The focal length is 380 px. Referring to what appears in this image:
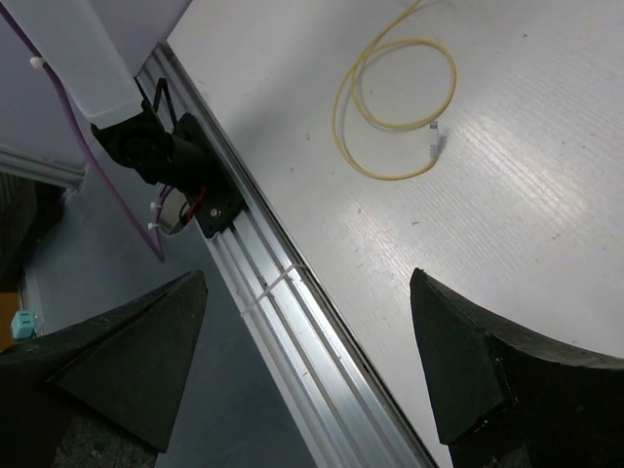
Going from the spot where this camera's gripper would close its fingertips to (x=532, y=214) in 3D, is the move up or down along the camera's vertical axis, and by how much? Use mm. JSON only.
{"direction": "up", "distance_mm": 32}

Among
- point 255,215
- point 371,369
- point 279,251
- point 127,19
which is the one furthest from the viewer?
point 127,19

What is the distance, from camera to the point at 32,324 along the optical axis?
2.289 ft

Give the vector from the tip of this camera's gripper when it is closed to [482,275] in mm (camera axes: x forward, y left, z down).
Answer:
(152, -133, 16)

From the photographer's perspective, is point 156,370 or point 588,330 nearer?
point 156,370

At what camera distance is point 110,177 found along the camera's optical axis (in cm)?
66.0

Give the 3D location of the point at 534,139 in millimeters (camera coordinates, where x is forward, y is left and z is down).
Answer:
(298, -169, -72)

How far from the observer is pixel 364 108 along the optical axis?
1.292 ft

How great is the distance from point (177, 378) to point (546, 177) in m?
0.288

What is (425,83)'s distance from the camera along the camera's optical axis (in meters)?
0.360

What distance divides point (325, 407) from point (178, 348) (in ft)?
0.889

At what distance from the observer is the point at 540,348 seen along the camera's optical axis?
7.4 cm

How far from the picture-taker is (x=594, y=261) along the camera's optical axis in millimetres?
262

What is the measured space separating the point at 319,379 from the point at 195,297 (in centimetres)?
26.0

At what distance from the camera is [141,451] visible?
9.7 cm

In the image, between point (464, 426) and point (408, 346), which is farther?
point (408, 346)

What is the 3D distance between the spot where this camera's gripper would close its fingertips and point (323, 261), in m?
0.239

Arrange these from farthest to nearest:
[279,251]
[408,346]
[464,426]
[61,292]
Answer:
[61,292] > [279,251] > [408,346] > [464,426]

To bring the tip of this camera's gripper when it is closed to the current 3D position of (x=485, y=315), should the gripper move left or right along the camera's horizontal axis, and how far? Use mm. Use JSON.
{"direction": "right", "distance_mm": 47}

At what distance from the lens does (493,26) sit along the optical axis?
33.3 centimetres

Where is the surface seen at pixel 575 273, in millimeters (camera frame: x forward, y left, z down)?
(267, -180, 29)

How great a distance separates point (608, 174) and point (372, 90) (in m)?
0.221

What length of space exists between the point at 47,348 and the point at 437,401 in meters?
0.099

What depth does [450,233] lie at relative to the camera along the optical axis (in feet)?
1.054

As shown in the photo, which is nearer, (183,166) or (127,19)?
(183,166)

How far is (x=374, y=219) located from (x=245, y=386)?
226 millimetres

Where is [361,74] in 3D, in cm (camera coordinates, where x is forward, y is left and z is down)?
(40.4, -4.4, -16.6)
